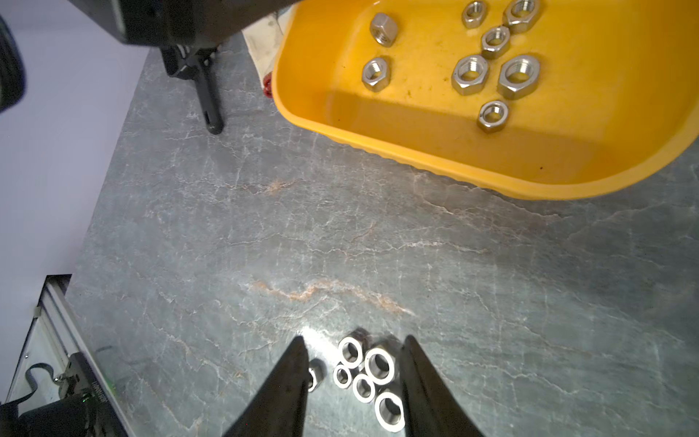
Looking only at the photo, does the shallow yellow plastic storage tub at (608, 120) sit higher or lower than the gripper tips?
higher
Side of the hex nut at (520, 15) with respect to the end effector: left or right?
right
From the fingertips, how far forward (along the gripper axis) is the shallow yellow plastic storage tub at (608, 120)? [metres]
0.101 metres
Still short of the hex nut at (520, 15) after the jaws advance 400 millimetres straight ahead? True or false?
false
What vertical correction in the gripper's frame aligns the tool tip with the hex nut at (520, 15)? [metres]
up 0.129 metres
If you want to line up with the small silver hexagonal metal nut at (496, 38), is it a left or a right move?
right
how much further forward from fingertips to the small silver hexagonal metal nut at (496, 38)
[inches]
6.4 inches
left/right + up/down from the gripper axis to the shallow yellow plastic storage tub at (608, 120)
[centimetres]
right 16.1 centimetres, up 6.8 centimetres
